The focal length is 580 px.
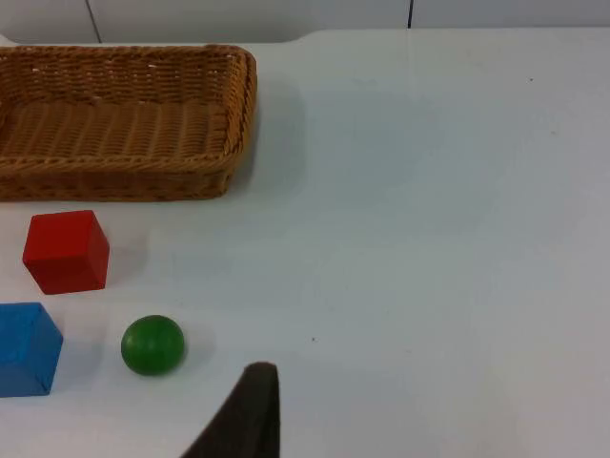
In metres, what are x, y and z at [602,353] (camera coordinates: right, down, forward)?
(0.228, 0.082, 0.448)

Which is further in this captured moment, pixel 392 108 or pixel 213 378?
pixel 392 108

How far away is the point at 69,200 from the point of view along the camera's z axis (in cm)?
55.2

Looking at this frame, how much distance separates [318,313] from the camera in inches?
18.62

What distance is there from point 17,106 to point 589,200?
0.589m

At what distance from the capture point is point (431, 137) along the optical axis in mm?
607

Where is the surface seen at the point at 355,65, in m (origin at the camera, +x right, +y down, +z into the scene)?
(0.062, -0.214, 0.692)

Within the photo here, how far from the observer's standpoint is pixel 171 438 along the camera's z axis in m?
0.410

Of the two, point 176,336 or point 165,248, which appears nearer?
point 176,336

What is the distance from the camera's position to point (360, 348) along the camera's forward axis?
1.483 ft

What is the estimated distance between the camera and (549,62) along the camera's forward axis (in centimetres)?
69.0

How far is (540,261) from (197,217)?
308mm

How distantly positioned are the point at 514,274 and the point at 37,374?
381mm

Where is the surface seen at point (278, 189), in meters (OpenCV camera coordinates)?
(-0.024, -0.055, 0.563)

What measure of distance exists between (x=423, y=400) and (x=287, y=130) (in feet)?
1.055

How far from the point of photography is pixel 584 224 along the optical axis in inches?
20.84

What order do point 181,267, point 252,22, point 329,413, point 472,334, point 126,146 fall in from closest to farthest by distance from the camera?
point 329,413, point 472,334, point 181,267, point 126,146, point 252,22

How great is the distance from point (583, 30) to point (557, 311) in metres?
0.441

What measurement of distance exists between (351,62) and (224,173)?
269 mm

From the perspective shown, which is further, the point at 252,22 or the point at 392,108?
the point at 252,22

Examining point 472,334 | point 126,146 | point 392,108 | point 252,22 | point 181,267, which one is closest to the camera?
point 472,334

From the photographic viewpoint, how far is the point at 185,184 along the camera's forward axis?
52.6 centimetres

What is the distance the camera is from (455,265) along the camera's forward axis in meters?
0.502
